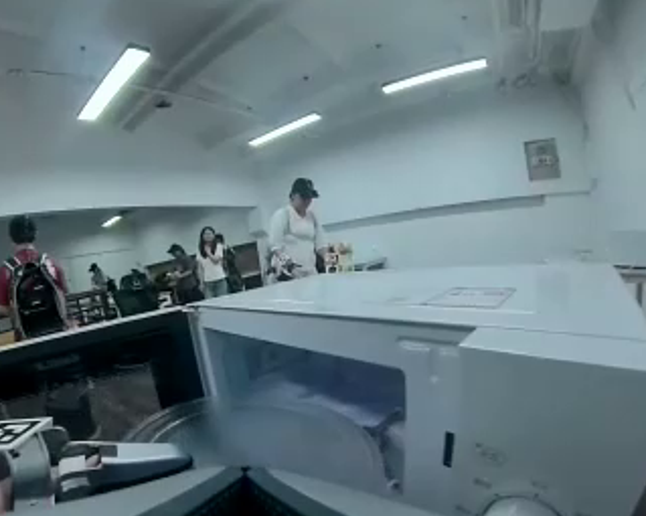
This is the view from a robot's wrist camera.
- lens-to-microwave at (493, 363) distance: 0.11 m.
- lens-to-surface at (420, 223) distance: 5.05 m.
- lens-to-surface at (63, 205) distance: 3.23 m.
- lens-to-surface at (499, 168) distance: 4.42 m.
